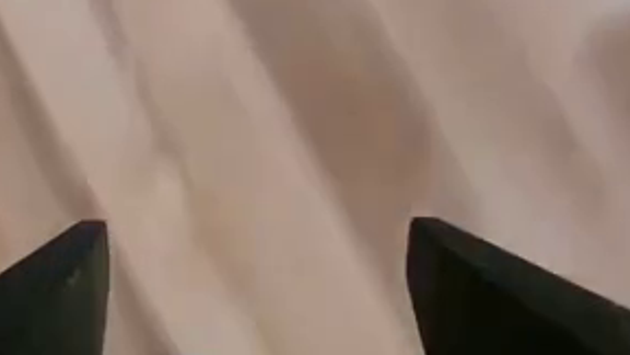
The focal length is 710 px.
depth from camera for the point at column 265, row 42
=> 268 mm.
depth from camera for the point at column 165, row 270
=> 290 mm.
depth from camera for the point at column 31, row 121
=> 287 mm.
